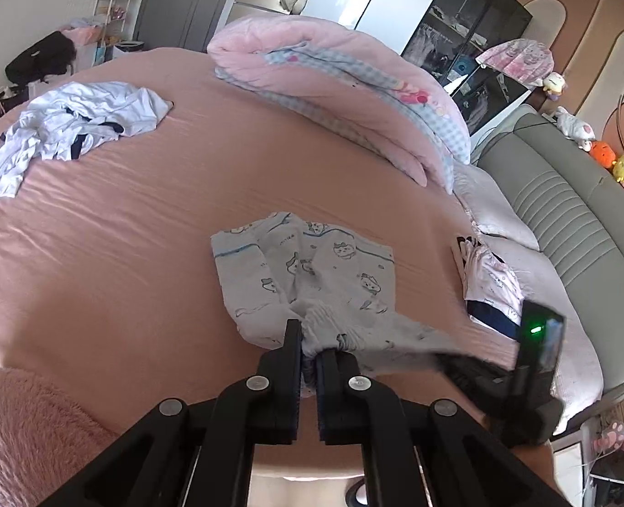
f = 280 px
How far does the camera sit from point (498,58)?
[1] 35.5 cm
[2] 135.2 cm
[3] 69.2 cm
2

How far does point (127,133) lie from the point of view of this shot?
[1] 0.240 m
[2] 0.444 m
2

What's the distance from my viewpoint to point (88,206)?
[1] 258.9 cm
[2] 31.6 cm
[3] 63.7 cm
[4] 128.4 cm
2

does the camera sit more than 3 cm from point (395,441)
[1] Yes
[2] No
1

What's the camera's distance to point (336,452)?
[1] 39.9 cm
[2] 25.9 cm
2

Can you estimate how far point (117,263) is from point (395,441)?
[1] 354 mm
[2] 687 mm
1

